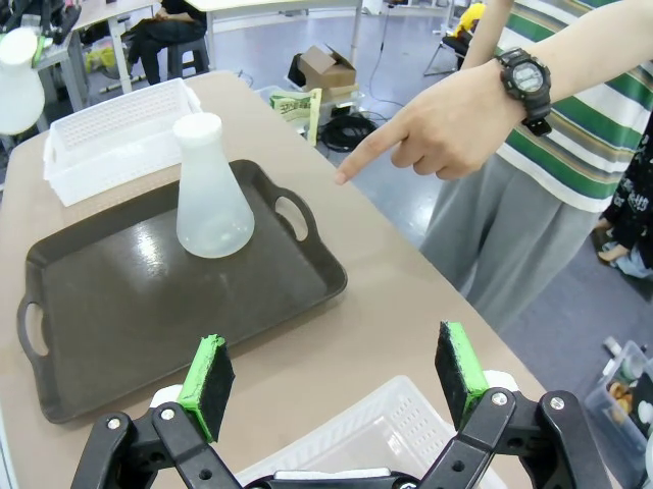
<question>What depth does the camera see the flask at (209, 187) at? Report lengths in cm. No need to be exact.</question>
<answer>39 cm, roughly.</answer>
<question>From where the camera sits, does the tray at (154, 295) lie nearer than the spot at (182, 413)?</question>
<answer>no</answer>
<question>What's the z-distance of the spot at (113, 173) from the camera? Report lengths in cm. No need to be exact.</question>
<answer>It's 52 cm away.</answer>
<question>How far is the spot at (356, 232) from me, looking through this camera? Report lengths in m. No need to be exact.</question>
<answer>Somewhere near 0.51 m.</answer>
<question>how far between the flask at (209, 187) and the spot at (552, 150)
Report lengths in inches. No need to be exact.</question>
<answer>Around 20 in.</answer>
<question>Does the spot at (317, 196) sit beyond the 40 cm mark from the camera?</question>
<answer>yes</answer>
